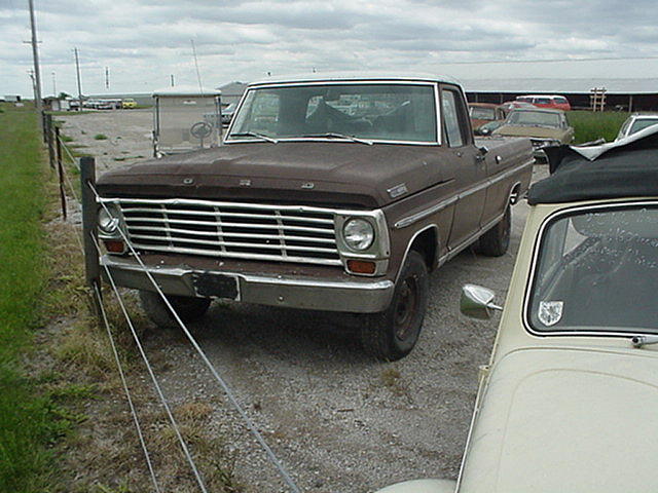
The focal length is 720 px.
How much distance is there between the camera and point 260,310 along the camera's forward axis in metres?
6.00

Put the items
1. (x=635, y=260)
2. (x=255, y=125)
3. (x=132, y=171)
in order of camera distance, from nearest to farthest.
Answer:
(x=635, y=260) < (x=132, y=171) < (x=255, y=125)

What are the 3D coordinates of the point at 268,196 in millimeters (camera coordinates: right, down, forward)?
(-372, -308, 4438)

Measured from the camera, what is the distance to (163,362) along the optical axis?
4902 millimetres

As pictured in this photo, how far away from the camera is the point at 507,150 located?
24.9 ft

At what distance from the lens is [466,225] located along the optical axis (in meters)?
6.07

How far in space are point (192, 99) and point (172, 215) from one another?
863cm

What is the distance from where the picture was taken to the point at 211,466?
3.56 metres

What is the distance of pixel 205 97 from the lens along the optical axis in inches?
504

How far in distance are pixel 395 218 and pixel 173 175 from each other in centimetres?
154

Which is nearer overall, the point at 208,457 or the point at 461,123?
the point at 208,457

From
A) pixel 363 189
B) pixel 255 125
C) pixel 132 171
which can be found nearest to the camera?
pixel 363 189

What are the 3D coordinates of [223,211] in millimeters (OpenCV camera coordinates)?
(-680, -229, 4625)

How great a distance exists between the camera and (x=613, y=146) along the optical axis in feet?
9.78

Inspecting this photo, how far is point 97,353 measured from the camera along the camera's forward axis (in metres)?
4.81

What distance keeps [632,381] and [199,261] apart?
10.6ft

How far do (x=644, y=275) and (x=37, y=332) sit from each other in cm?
448

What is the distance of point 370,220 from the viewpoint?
4.21 metres

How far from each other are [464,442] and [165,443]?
1594 mm

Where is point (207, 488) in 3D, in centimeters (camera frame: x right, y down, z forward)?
(-57, 114, 338)

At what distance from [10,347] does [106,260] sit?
0.89 metres

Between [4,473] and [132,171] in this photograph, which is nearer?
[4,473]

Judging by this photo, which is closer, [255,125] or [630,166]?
[630,166]
